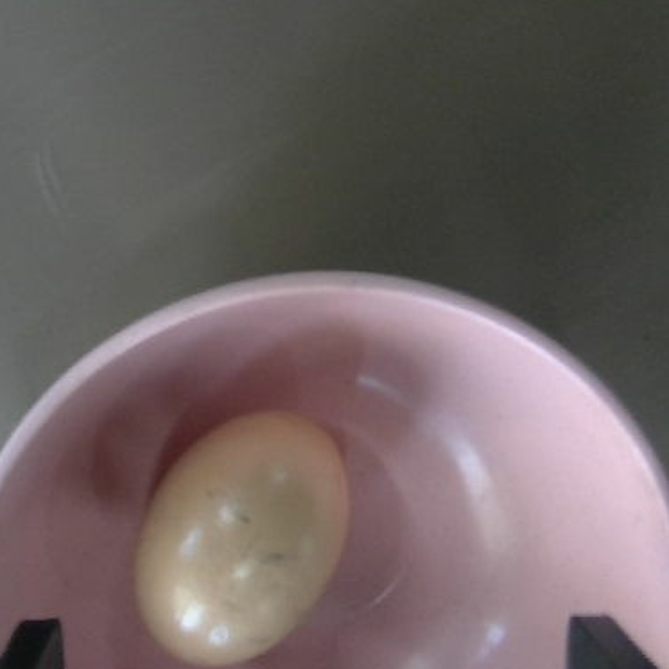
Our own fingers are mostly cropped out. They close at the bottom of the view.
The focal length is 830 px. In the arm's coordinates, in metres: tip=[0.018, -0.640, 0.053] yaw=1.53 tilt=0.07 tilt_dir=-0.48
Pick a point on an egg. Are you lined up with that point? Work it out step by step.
Egg: pixel (246, 521)
Going straight down, the gripper lands at: (305, 592)
Error right in the picture ≈ -0.013 m
Error up in the picture ≈ 0.015 m
Picture right, in the arm's axes = (cos(yaw), sin(yaw)) = (cos(1.53), sin(1.53)) = (0.041, 0.999)
Picture up, in the arm's axes = (-sin(yaw), cos(yaw)) = (-0.999, 0.041)
Move = error right × picture right + error up × picture up = -0.013 × (0.041, 0.999) + 0.015 × (-0.999, 0.041) = (-0.016, -0.012) m
Goal = tip + move = (0.018, -0.640) + (-0.016, -0.012) = (0.002, -0.652) m
Distance to move = √((-0.016)² + (-0.012)²) = 0.02000 m
Lined up (within 0.02 m)? 0.02000 ≥ 0.02, so no
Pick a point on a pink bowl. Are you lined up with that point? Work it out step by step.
Pink bowl: pixel (513, 506)
Going straight down, the gripper lands at: (305, 592)
Error right in the picture ≈ 0.046 m
Error up in the picture ≈ 0.015 m
Picture right, in the arm's axes = (cos(yaw), sin(yaw)) = (cos(1.53), sin(1.53)) = (0.041, 0.999)
Picture up, in the arm's axes = (-sin(yaw), cos(yaw)) = (-0.999, 0.041)
Move = error right × picture right + error up × picture up = 0.046 × (0.041, 0.999) + 0.015 × (-0.999, 0.041) = (-0.013, 0.047) m
Goal = tip + move = (0.018, -0.640) + (-0.013, 0.047) = (0.005, -0.593) m
Distance to move = √((-0.013)² + 0.047²) = 0.049 m
Lined up (within 0.02 m)? 0.049 ≥ 0.02, so no
